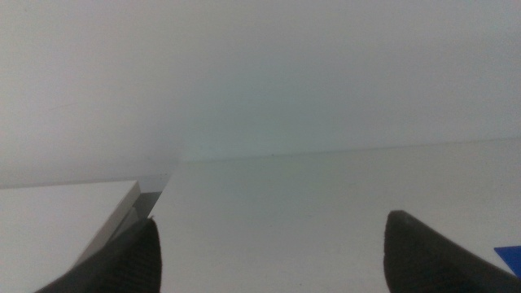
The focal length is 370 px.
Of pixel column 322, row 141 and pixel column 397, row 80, pixel column 397, row 80 is higher.
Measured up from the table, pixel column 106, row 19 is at 258 mm.
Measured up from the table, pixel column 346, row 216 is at 0 mm.
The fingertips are 199 mm off the table.
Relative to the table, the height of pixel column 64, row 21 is 262 mm.
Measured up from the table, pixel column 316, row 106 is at 87 mm.
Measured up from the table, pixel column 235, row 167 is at 0 mm.
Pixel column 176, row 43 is 211 mm above the table.
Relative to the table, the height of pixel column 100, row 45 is 219 mm.
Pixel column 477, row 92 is 87 mm above the table.
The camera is 272 mm above the table.
